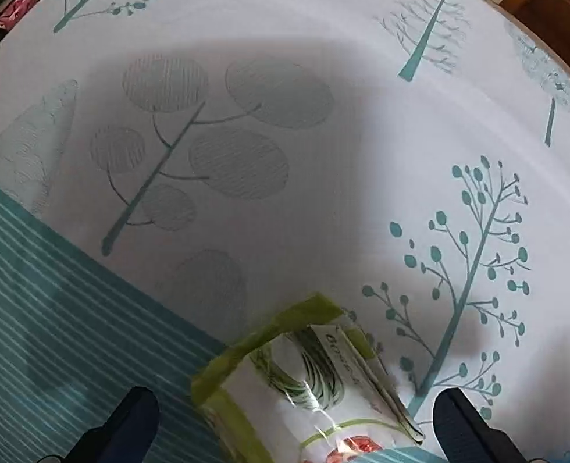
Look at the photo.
Question: From where this photo was taken, how far away is the tree-print mat at x=294, y=134 in millimeters? Roughly is fine.
Answer: About 124 mm

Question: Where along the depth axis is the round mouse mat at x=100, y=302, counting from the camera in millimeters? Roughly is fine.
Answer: Not in view

Question: What depth would a depth sensor at the camera report for point x=167, y=127 in millimeters? Roughly is fine.
Answer: About 120 mm

